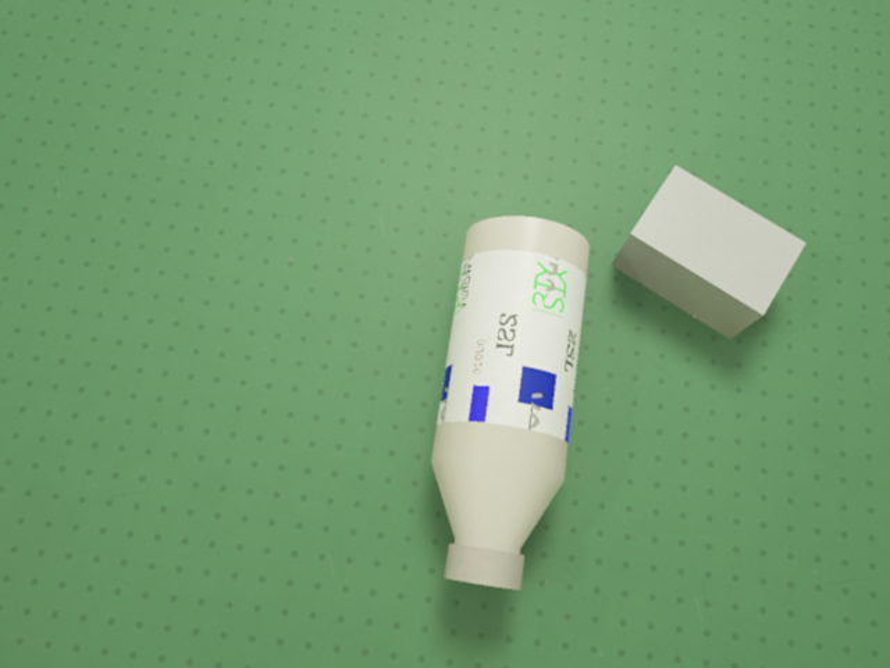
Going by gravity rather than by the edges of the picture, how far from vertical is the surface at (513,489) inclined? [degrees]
60 deg
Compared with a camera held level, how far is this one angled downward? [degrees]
74 deg
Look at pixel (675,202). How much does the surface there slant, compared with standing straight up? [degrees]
90 deg
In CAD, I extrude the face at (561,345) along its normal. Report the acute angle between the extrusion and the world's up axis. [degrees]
40 deg
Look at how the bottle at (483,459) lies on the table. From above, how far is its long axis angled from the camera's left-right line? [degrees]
81 deg
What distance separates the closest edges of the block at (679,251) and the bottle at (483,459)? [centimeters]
1.7 cm
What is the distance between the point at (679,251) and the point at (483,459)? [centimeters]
12.5 cm
